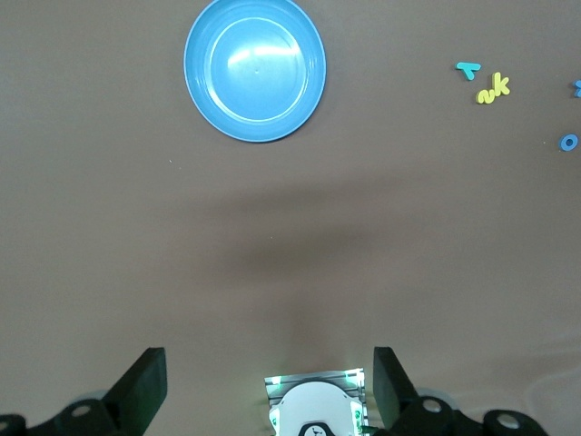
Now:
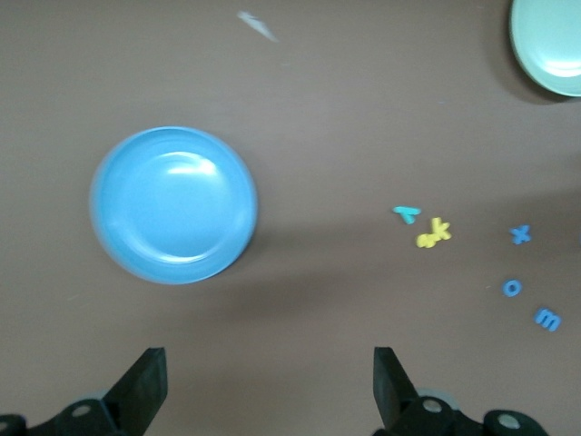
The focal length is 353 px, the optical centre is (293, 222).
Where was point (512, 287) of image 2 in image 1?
[569, 141]
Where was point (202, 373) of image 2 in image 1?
[281, 225]
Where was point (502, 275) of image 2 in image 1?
[560, 130]
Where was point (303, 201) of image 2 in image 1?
[368, 61]
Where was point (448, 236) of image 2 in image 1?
[508, 91]
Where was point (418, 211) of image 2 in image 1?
[480, 66]
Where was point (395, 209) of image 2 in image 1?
[457, 65]
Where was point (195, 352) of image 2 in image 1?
[274, 207]
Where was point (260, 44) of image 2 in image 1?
out of view
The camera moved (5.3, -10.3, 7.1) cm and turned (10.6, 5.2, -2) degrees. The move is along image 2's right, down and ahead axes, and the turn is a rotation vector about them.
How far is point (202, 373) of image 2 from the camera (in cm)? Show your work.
In image 1: (281, 225)
Lens distortion: small
With the camera's turn undone = (281, 225) rotated by (-10.6, -5.2, 2) degrees = (247, 290)
Disparity in y = 290 - 373 = -83 px
Pixels from centre = 290 - 222 = 68 px
Depth = (focal length * move down - pixels from centre * move ahead) / disparity = (353 * (-10.3) - 68 * 7.1) / (-83) = (-3635.9 - 482.8) / (-83) = -4118.7 / (-83) = 49.6 cm
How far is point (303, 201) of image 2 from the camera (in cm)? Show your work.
In image 1: (368, 61)
Lens distortion: small
With the camera's turn undone = (368, 61) rotated by (-10.6, -5.2, 2) degrees = (335, 138)
Disparity in y = 138 - 201 = -63 px
Pixels from centre = 138 - 222 = -84 px
Depth = (focal length * move down - pixels from centre * move ahead) / disparity = (353 * (-10.3) - (-84) * 7.1) / (-63) = (-3635.9 - (-596.4)) / (-63) = -3039.5 / (-63) = 48.2 cm
